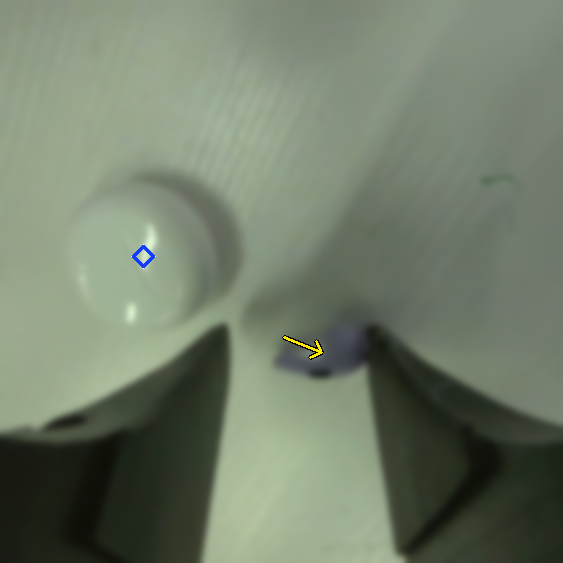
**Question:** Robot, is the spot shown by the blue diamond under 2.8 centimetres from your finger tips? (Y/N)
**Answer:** N

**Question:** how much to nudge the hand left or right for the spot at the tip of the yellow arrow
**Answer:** I'd say 0.8 centimetres to the right.

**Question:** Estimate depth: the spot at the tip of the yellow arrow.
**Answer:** That's 15.8 centimetres.

